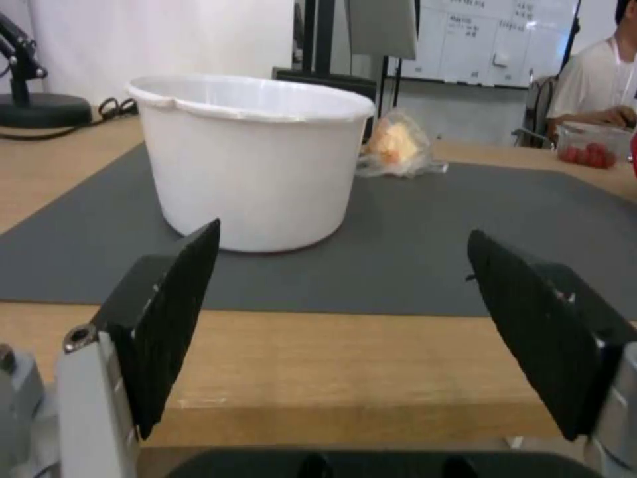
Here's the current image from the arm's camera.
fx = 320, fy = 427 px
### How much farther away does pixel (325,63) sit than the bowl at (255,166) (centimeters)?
63.7 cm

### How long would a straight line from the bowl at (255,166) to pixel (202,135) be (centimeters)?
4.0 cm

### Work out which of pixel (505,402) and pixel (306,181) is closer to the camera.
Pixel (505,402)

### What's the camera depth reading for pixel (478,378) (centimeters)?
19.2 cm

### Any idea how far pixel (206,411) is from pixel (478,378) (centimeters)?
15.6 cm

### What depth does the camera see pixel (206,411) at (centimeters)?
16.5 cm

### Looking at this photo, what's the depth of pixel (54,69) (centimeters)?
70.0 cm

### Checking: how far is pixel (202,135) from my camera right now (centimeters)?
22.3 cm

